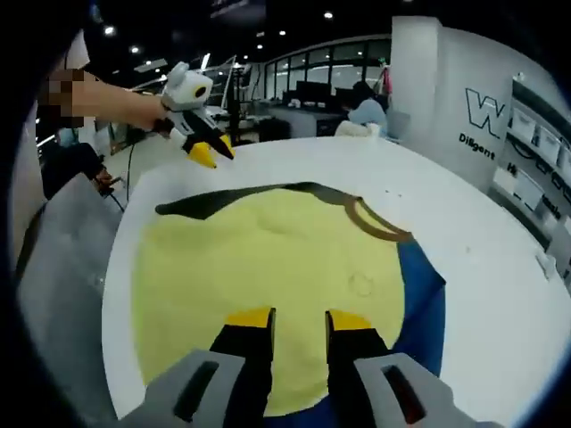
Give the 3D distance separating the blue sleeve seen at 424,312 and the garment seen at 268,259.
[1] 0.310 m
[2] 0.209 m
[2]

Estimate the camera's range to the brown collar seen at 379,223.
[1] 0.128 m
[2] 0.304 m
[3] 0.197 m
[2]

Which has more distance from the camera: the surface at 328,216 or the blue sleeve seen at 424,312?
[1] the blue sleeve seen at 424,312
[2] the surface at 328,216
[2]

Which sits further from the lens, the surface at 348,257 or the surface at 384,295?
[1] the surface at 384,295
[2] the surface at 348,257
[2]

